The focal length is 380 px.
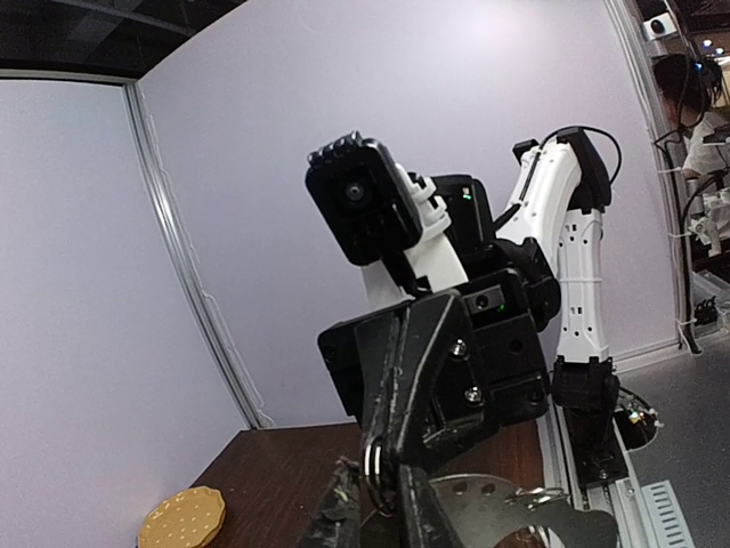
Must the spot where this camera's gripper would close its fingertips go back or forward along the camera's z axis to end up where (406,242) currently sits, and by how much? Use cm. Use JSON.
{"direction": "forward", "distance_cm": 6.4}

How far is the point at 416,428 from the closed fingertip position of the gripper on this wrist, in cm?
2.1

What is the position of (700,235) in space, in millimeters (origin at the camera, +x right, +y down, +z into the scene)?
(937, -142, 827)

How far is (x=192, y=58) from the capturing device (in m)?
0.695

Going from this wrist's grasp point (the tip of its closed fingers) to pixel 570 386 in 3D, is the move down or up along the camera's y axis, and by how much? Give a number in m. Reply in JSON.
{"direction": "down", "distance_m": 0.077}

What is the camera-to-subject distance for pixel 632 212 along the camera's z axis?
56.1 cm

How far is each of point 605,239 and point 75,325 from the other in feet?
3.198

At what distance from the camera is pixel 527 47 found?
1.732ft

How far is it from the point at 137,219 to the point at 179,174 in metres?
0.145

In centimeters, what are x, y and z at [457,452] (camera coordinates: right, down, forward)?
(2.9, 6.0, 12.7)

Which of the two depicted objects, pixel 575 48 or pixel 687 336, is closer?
pixel 575 48

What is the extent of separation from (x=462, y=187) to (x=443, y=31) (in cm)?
50.0

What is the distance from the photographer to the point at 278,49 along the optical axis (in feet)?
2.109

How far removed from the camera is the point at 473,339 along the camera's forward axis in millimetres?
155

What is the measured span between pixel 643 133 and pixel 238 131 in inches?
30.51

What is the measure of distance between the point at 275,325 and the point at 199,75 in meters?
0.595

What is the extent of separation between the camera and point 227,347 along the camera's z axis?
89.6cm

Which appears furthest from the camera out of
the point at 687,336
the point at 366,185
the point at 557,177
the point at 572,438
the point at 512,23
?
the point at 687,336

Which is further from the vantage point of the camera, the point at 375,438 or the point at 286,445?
the point at 286,445

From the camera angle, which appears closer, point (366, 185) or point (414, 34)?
point (366, 185)

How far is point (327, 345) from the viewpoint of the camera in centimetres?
18.0

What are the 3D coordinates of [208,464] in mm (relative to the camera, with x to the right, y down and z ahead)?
(-389, 413, 764)

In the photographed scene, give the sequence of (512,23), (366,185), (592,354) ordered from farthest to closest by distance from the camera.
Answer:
(512,23)
(592,354)
(366,185)

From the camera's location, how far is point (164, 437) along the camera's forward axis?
68.2cm

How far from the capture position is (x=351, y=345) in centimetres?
17.6

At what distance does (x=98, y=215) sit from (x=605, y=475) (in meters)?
1.004

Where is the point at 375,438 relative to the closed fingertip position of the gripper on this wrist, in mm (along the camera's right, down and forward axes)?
(-1, -9, 9)
